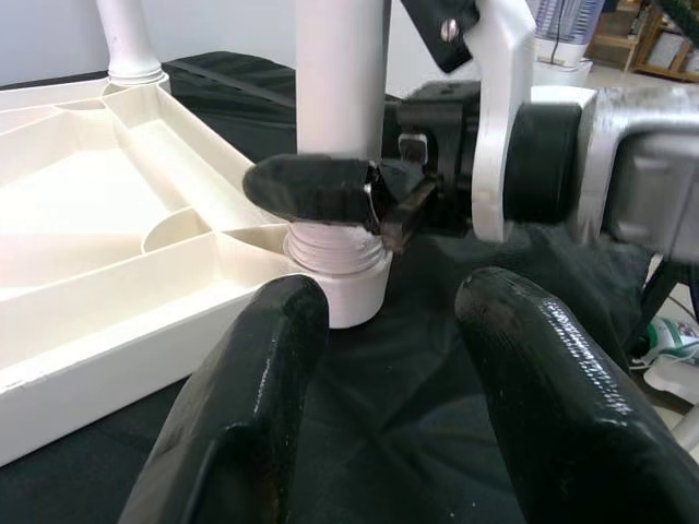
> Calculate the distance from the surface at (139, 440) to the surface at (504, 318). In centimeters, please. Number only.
13.5
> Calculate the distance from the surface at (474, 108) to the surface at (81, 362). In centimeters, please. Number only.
15.4
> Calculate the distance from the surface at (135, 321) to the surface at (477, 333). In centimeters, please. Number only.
15.7
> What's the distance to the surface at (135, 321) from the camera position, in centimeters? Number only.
19.1
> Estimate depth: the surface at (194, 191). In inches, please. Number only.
10.4
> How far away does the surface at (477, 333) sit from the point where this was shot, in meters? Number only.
0.088
